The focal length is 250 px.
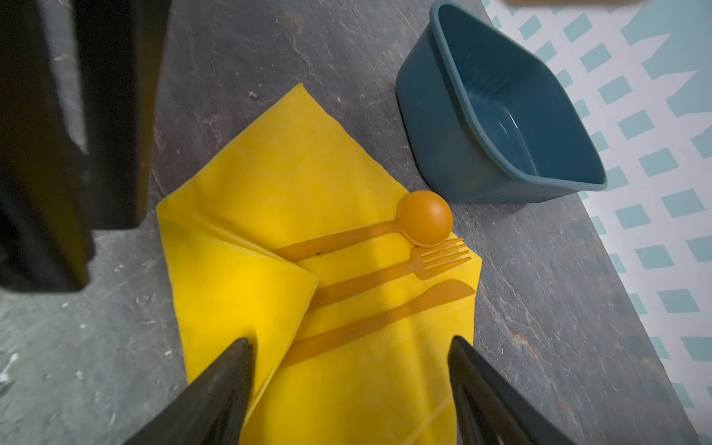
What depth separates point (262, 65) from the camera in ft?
0.580

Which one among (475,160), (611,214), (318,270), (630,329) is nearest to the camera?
(318,270)

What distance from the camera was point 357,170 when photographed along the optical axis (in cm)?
18.4

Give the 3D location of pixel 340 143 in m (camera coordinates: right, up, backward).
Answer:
(-0.007, 0.048, -0.184)

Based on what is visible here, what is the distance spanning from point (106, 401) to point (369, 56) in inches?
11.06

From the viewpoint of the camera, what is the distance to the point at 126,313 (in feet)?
0.327

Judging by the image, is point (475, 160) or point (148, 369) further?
point (475, 160)

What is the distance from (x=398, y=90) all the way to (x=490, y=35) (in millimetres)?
115

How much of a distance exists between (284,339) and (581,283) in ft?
1.218

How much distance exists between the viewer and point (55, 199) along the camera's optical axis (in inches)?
1.66

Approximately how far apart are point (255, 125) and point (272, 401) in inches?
5.41

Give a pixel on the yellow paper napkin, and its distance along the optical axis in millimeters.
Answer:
[269,180], 146 millimeters

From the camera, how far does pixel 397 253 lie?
176 millimetres

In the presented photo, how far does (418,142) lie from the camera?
0.211 metres

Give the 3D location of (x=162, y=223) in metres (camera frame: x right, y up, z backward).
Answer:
(-0.086, -0.004, -0.114)

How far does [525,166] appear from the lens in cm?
33.0

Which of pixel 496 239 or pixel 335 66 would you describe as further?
pixel 496 239

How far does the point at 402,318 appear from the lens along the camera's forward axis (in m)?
0.160
